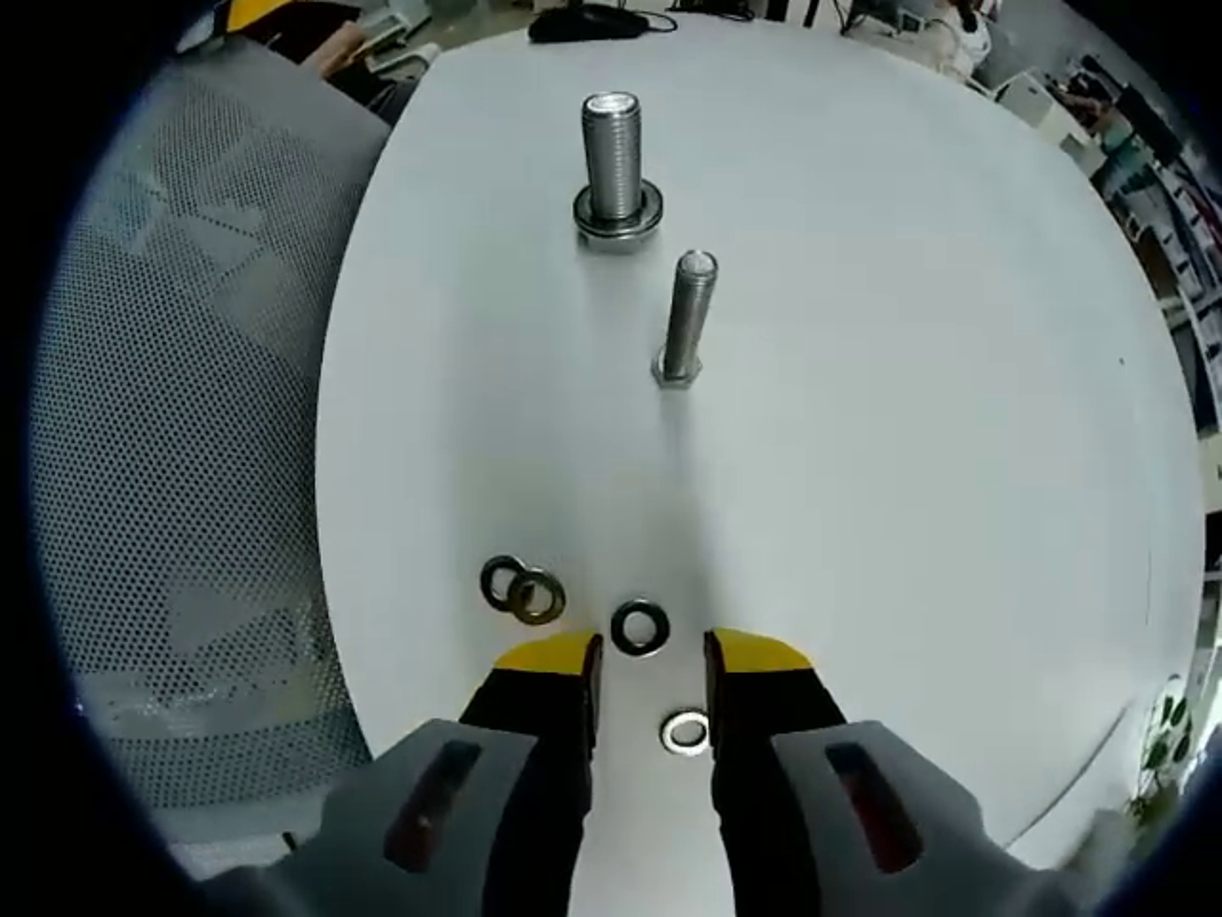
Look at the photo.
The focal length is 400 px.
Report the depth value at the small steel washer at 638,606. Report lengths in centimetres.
12.5 cm, roughly.
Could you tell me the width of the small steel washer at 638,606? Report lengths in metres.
Around 0.019 m across.
